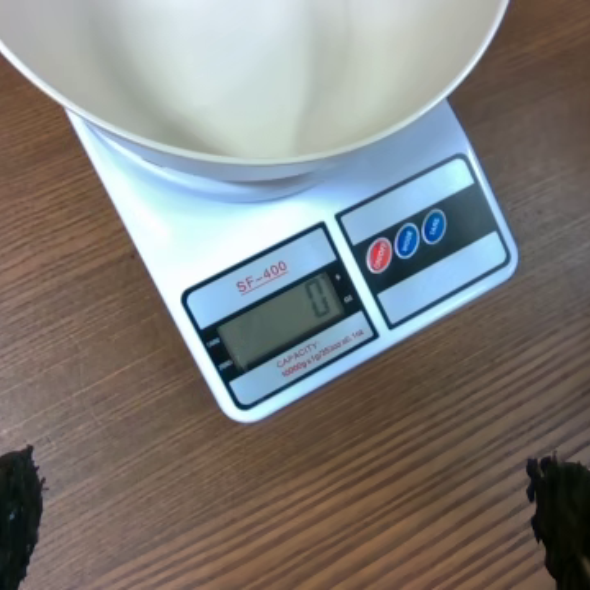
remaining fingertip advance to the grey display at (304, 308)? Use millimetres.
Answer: Approximately 129mm
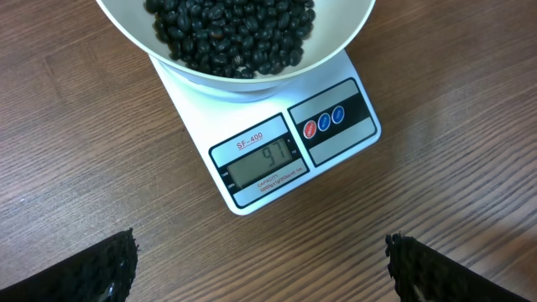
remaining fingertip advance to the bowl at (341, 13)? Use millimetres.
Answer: Approximately 134mm
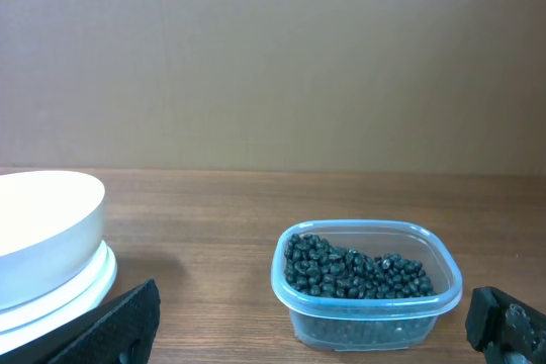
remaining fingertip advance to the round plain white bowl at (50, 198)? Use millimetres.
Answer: Approximately 242mm
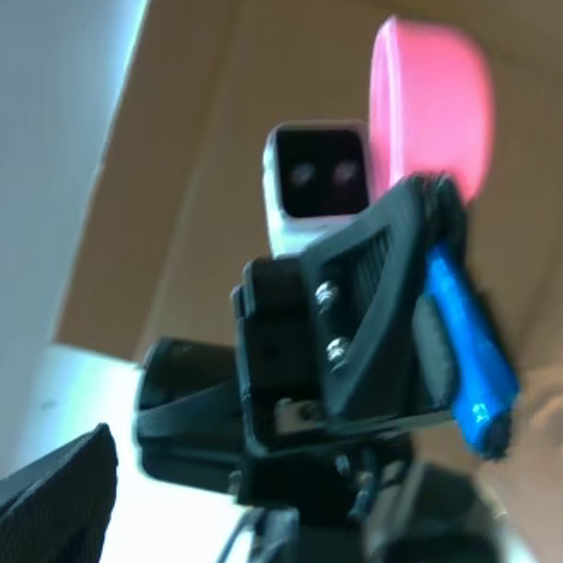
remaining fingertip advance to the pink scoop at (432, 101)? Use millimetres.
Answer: Approximately 97mm
